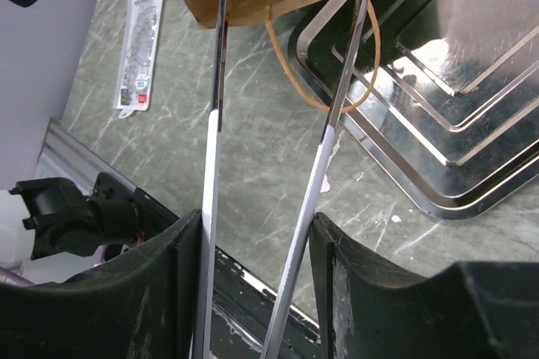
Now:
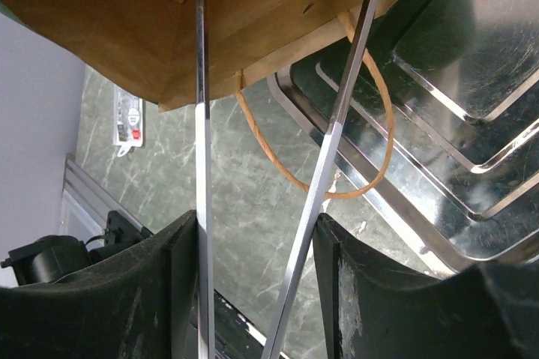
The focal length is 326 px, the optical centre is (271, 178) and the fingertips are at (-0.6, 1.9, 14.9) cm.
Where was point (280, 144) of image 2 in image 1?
[292, 109]
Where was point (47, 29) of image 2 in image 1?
out of view
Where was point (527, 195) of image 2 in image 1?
[488, 147]
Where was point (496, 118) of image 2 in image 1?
[469, 91]
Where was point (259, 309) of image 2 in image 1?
[256, 257]
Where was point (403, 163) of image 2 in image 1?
[397, 125]
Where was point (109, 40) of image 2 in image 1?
out of view
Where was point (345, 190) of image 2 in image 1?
[348, 148]
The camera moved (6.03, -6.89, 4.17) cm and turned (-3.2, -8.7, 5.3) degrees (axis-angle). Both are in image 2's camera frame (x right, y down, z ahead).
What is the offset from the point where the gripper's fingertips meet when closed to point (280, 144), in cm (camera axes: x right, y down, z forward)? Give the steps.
In image 1: (292, 109)
Lens distortion: small
Without the rotation = (292, 109) rotated by (3.2, 8.7, -5.3) degrees = (336, 84)
Shift in y = 84 - 144 = -60 px
Pixels from centre = 84 - 178 = -94 px
Depth = (focal length * move down - pixels from centre * move ahead) / shift = (326 * (-6.89) - (-94) * 4.17) / (-60) = (-2246.14 - (-391.98)) / (-60) = -1854.16 / (-60) = 30.9 cm
Right of the camera = (x - centre x) * depth / focal length = (280 - 271) * 30.9 / 326 = 0.9 cm
Down from the camera = (y - centre y) * depth / focal length = (144 - 178) * 30.9 / 326 = -3.2 cm
From the fingertips = (right, down, depth) - fingertips = (0.9, -3.2, 30.9) - (-0.6, 1.9, 14.9) = (1.5, -5.1, 16.0) cm
If I closed now, would that point be between the fingertips? no
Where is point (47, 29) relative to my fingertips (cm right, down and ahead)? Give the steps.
In image 1: out of view, so can't triangulate
Depth by eye: about 18.7 cm
Right of the camera: about -13.0 cm
Down from the camera: about -8.7 cm
From the fingertips = (right, down, depth) - fingertips = (-13.0, -8.7, 18.7) - (-0.6, 1.9, 14.9) = (-12.4, -10.6, 3.8) cm
If I closed now, would that point be between the fingertips? no
